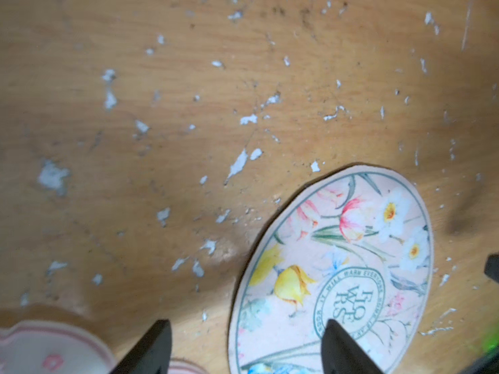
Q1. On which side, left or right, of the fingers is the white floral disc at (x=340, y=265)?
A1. Right.

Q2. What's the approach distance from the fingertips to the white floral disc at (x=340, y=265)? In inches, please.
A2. 2.0in.

